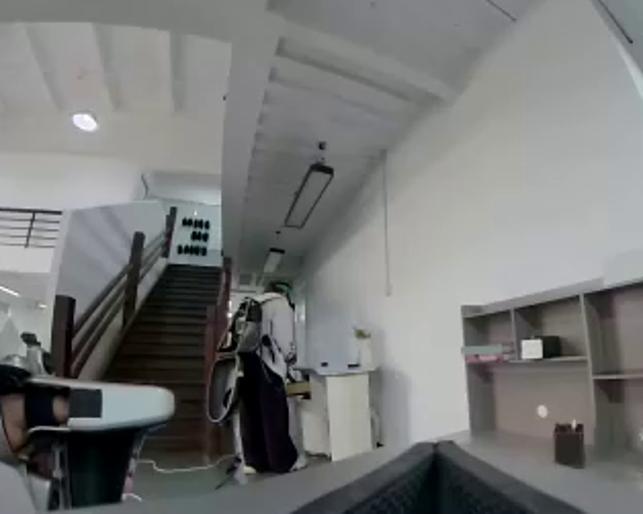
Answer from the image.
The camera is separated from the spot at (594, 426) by 0.59 metres.
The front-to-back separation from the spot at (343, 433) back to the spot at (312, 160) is 1.17 metres.
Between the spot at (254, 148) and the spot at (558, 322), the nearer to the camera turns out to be the spot at (558, 322).
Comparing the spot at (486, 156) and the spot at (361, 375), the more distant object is the spot at (361, 375).
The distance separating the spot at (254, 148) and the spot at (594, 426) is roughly 3.11 metres.
